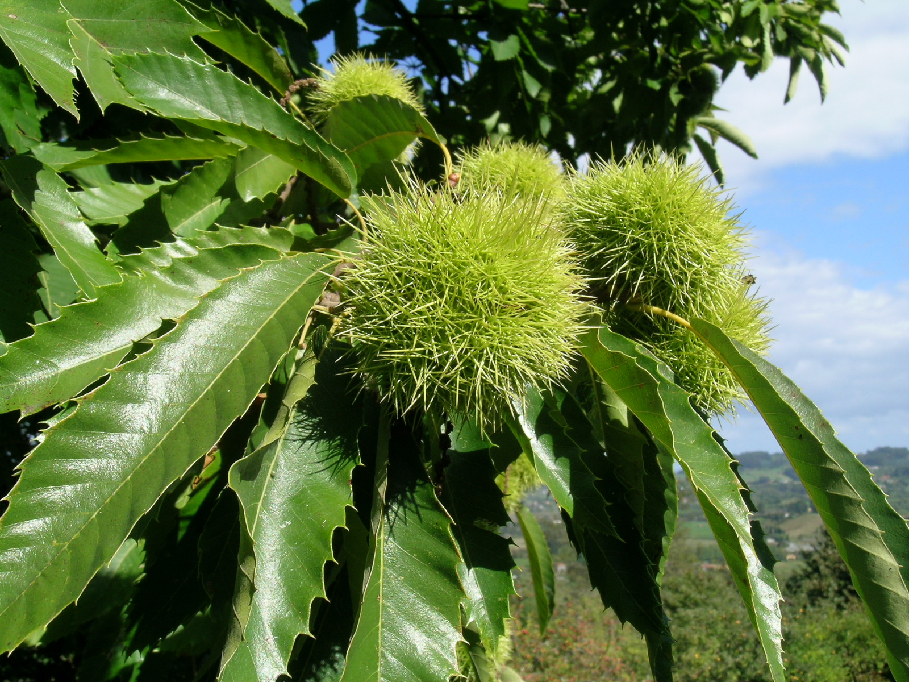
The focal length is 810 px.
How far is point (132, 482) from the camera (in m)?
0.218
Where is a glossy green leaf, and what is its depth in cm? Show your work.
Position in the image: (233, 113)
Endpoints: (116, 57), (354, 174)
Size in the image = √((354 - 116)² + (174 - 57)²) = 265 px
Physical size ≈ 9.5 cm
Depth = focal length · physical size / size in the image = 810 · 9.5 / 265 = 29.0 cm
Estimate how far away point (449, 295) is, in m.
0.264
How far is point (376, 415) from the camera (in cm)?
29.6
